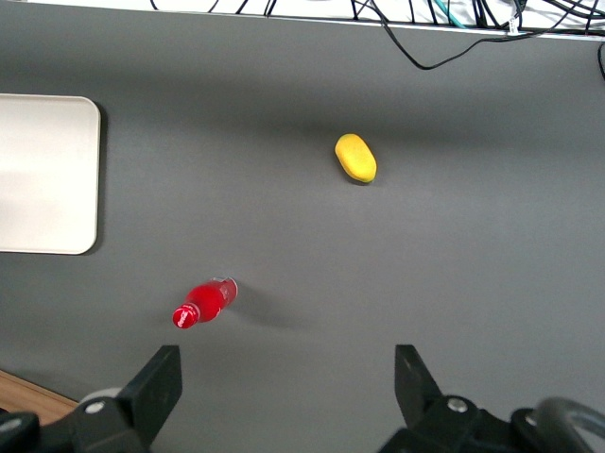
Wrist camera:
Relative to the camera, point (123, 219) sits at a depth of 25 inches.
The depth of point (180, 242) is 25 inches.
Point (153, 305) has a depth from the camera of 25 inches.
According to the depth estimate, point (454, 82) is 25 inches from the camera.
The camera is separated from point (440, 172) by 25 inches.
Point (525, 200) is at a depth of 25 inches.
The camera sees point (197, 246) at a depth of 25 inches.
